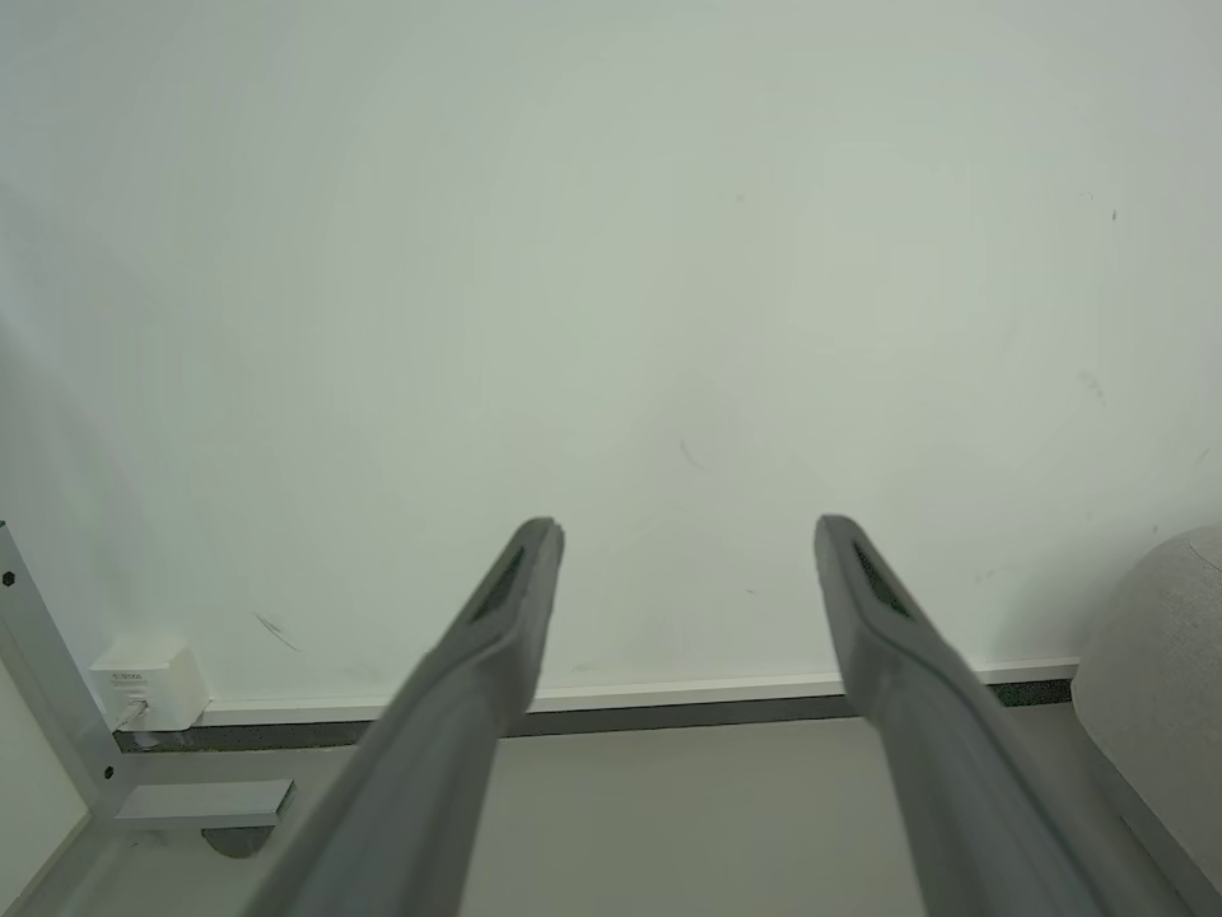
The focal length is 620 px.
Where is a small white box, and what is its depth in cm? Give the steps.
Pixel: (148, 682)
Edges: (131, 636), (169, 730)
Size in the image = sqrt((169 - 131)^2 + (730 - 636)^2) = 101 px
Physical size: about 11.3 cm
Distance from the camera = focal length * physical size / size in the image = 620 * 11.3 / 101 = 69.4 cm
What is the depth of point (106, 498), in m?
0.617
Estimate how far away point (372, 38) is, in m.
0.484
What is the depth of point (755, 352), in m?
0.604
